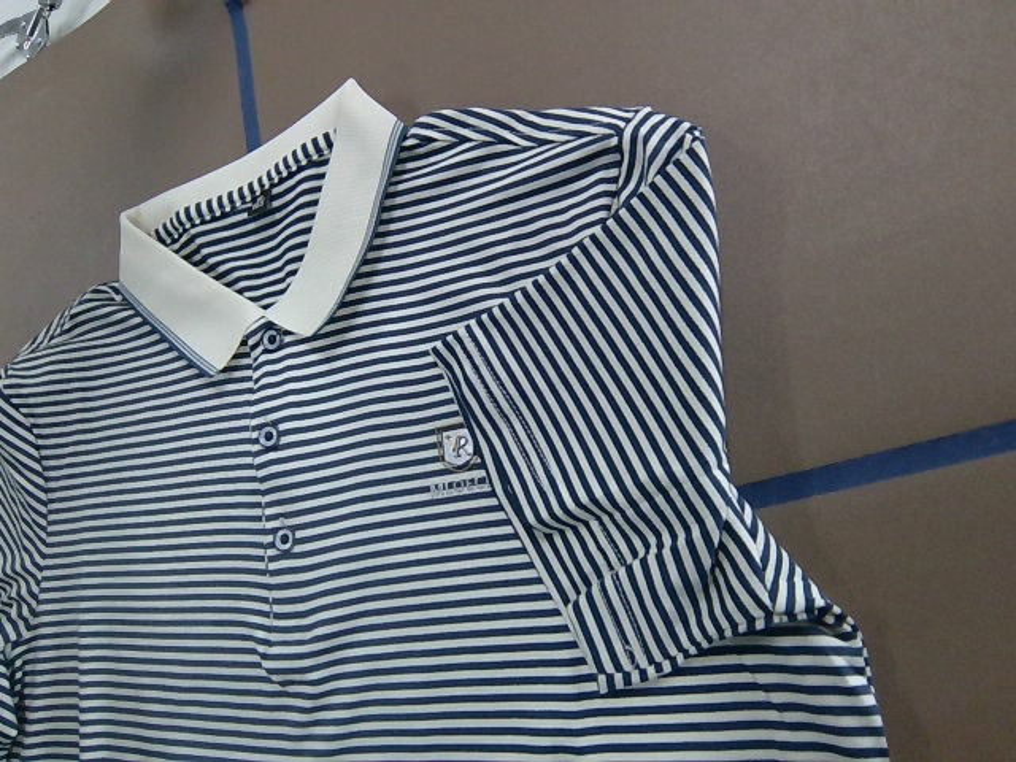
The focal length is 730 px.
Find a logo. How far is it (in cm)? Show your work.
Pixel: (456, 456)
Edge pixels: (448, 428), (464, 471)
Apparent size = √((464 - 448)² + (471 - 428)²) = 46 px
Real size ≈ 2.1 cm
Distance = focal length × real size / apparent size = 730 × 2.1 / 46 = 33.3 cm
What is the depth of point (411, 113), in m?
0.371
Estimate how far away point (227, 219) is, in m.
0.395
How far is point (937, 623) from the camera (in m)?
0.243
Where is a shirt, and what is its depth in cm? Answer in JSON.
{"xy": [365, 475], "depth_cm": 33.8}
